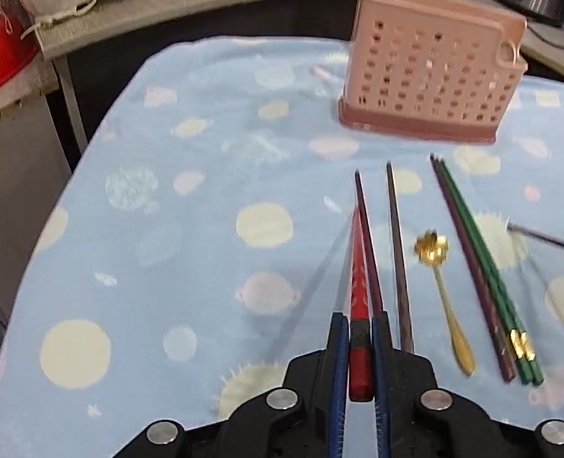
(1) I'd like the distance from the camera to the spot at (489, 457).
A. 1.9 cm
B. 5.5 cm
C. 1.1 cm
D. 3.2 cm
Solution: B
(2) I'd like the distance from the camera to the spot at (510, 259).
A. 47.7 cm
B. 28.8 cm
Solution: B
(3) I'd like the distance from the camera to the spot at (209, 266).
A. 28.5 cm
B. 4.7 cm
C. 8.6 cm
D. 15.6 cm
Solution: A
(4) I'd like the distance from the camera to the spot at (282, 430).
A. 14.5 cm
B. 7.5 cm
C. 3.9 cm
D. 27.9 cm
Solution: B
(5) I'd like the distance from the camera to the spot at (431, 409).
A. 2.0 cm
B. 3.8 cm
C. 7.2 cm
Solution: C
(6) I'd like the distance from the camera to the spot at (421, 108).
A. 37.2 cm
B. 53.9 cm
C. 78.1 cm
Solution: A
